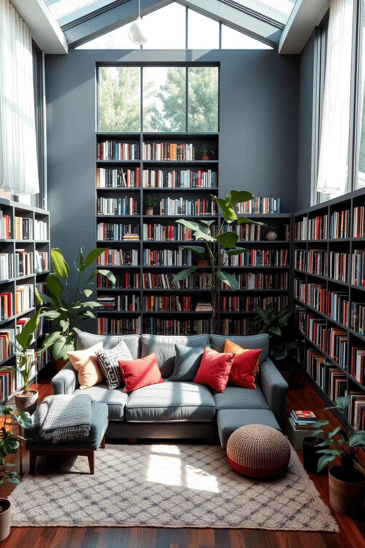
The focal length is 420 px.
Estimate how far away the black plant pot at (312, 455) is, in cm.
309.4
